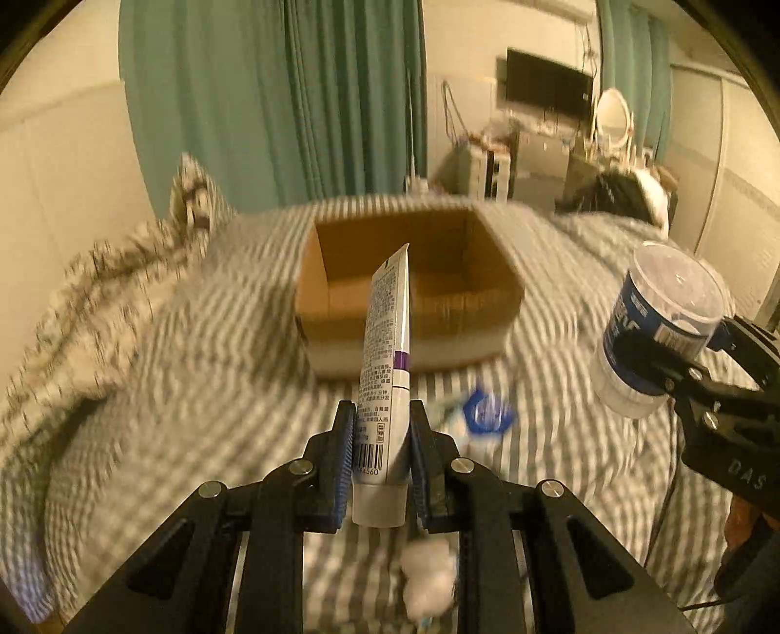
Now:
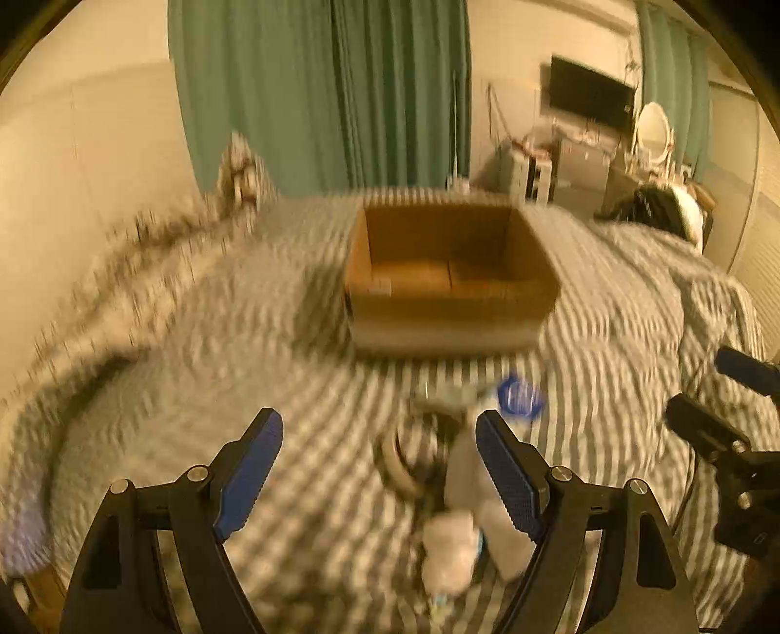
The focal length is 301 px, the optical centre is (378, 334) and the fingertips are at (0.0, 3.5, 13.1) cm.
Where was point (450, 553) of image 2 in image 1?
[428, 576]
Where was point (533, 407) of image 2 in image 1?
[502, 420]
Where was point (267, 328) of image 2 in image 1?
[226, 358]
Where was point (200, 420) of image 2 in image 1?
[168, 461]
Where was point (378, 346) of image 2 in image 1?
[336, 371]
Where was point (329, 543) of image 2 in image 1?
[308, 580]
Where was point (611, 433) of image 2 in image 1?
[585, 437]
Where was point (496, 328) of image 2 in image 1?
[459, 341]
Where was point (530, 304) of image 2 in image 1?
[493, 311]
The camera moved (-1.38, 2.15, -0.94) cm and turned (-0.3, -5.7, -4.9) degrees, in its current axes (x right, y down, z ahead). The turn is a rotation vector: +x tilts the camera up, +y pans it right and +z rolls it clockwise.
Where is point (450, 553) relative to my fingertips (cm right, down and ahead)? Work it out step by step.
Match in image 1: (428, 576)
Lens distortion: too large to triangulate
Depth: about 16.4 cm
Right of the camera: about 5.0 cm
Down from the camera: about 15.3 cm
Offset = (right, down, depth) - fingertips = (5.0, 15.3, 16.4) - (0.0, 3.5, 13.1) = (5.0, 11.8, 3.3) cm
Between the fingers? no
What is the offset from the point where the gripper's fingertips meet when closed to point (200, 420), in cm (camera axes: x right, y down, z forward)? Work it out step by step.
Match in image 1: (168, 461)
Lens distortion: too large to triangulate
Depth: about 19.3 cm
Right of the camera: about -13.5 cm
Down from the camera: about 6.6 cm
Offset = (right, down, depth) - fingertips = (-13.5, 6.6, 19.3) - (0.0, 3.5, 13.1) = (-13.5, 3.1, 6.2) cm
Between the fingers? no
